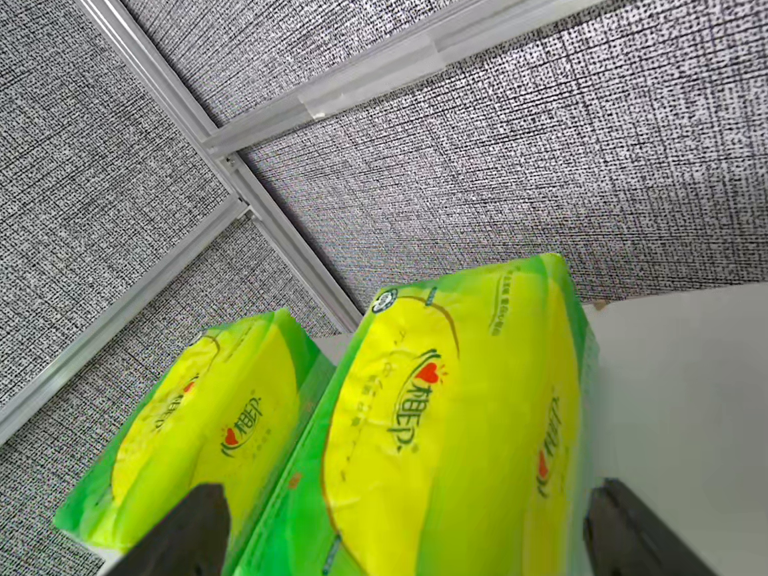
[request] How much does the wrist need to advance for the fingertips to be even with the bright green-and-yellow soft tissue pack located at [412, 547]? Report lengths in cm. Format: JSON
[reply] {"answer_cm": 1.4}
